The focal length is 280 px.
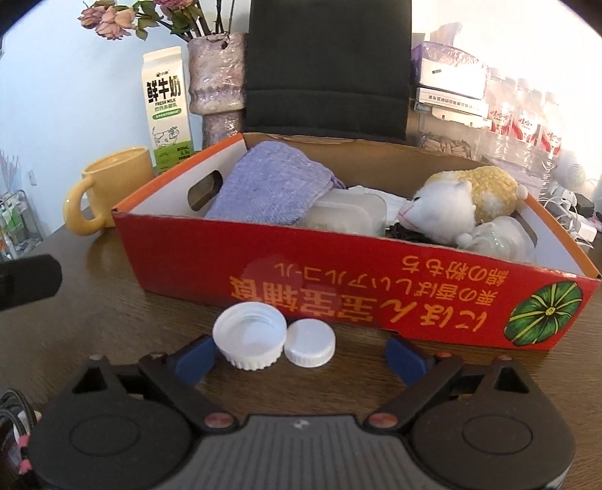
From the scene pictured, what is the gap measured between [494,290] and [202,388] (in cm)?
16.7

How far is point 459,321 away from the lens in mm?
144

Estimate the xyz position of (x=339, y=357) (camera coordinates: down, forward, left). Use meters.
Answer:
(0.049, 0.157, -0.021)

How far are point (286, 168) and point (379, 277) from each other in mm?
121

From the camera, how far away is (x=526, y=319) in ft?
0.428

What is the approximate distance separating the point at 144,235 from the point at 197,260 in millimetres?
40

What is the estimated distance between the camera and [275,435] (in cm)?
5.1

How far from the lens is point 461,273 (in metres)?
0.123

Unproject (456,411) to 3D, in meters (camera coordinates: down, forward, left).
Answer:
(0.033, 0.054, -0.037)

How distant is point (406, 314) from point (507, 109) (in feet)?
1.512

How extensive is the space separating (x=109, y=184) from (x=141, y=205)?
13.7cm

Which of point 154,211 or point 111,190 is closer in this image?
point 154,211

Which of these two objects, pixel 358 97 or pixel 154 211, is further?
pixel 358 97

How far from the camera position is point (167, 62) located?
330 millimetres

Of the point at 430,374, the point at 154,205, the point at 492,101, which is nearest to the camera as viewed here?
the point at 430,374

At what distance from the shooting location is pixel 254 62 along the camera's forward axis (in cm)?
34.9

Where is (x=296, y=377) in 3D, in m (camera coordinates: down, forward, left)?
(0.057, 0.146, 0.003)

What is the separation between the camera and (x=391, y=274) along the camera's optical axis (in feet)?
0.439

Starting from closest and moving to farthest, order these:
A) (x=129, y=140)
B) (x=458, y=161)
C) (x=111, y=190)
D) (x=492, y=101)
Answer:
(x=111, y=190) < (x=458, y=161) < (x=492, y=101) < (x=129, y=140)

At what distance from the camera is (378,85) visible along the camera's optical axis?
32.4cm

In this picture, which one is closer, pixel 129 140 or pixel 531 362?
pixel 531 362

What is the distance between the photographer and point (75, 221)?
228 millimetres
